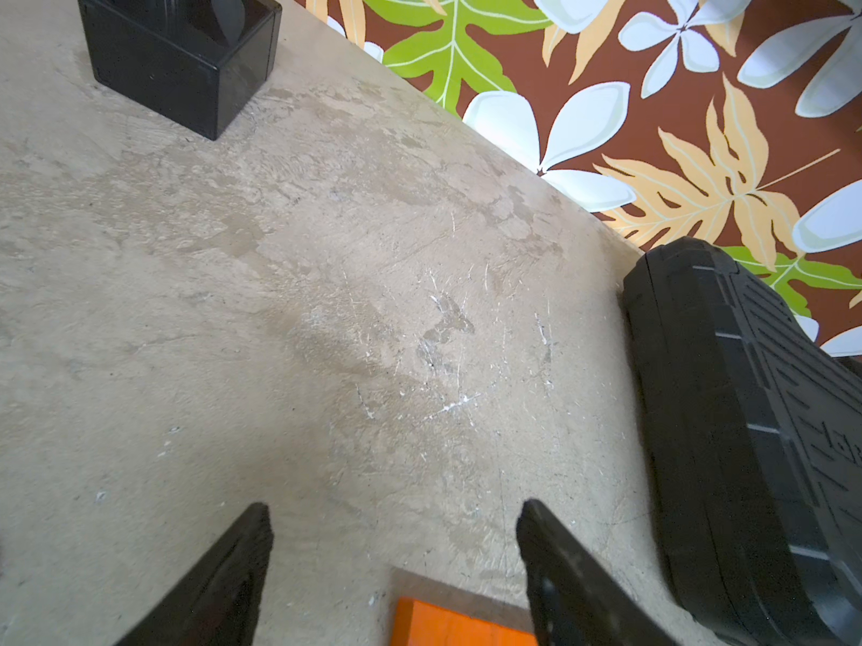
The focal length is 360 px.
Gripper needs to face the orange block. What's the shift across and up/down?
1.0 centimetres right; 7.5 centimetres down.

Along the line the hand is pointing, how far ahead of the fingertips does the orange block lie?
~1.3 centimetres.

